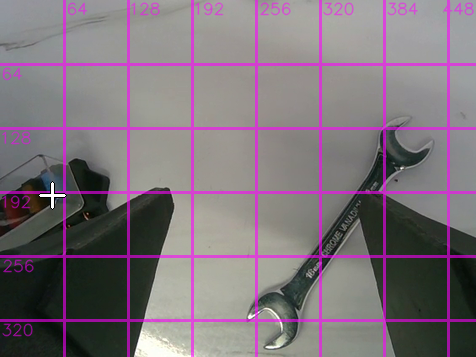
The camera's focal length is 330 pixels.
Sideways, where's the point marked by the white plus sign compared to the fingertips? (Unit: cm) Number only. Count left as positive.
13.4
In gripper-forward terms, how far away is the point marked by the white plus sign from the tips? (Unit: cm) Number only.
3.3
